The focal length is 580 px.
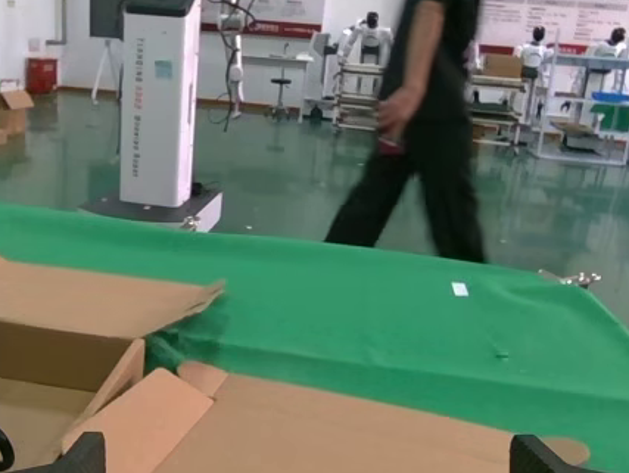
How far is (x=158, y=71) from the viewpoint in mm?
2388

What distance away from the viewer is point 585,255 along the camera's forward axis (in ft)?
11.41

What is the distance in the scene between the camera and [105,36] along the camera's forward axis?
6.52 m

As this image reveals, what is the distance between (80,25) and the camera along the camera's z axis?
6.64 meters

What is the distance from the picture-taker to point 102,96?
6.81m

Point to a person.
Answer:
[438,74]

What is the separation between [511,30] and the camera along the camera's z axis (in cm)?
644.5

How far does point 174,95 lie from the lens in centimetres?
242.2

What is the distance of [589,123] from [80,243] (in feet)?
21.18

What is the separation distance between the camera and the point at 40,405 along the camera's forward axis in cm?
42.0

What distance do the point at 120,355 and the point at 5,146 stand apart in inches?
186.94

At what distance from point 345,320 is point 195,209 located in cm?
205.7

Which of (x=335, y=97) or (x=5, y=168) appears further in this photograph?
(x=335, y=97)

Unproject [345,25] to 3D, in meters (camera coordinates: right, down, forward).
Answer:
(0.346, -2.404, 6.520)

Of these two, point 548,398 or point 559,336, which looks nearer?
point 548,398

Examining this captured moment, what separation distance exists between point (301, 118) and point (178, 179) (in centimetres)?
433.7

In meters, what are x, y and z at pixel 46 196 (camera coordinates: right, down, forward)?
(-1.647, -0.243, 3.405)

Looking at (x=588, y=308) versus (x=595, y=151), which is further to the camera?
(x=595, y=151)
